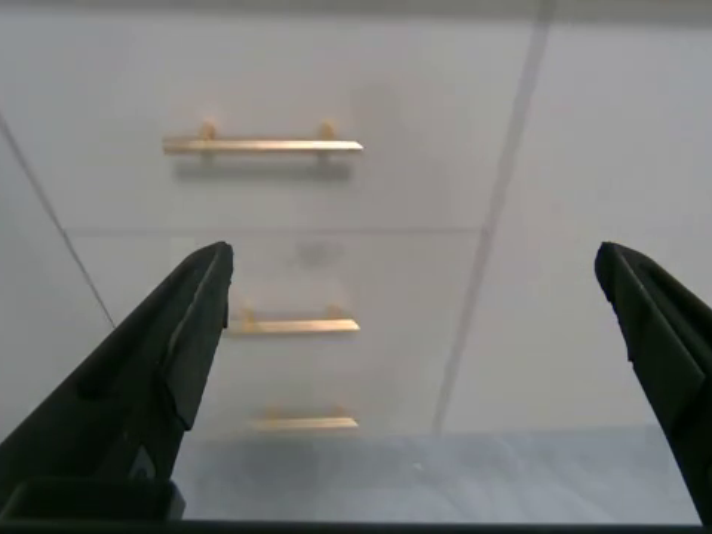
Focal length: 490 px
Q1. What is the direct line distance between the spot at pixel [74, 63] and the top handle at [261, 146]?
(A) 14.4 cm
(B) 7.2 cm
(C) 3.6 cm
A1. (A) 14.4 cm

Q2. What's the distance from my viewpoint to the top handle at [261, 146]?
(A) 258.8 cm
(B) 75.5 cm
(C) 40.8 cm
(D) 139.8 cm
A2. (C) 40.8 cm

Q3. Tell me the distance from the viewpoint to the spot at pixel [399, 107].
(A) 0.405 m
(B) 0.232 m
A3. (A) 0.405 m

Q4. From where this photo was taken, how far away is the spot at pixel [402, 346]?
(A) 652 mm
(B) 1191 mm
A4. (A) 652 mm

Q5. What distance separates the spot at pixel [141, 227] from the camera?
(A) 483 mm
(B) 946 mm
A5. (A) 483 mm

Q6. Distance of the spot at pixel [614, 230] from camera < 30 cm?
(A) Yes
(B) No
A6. (B) No

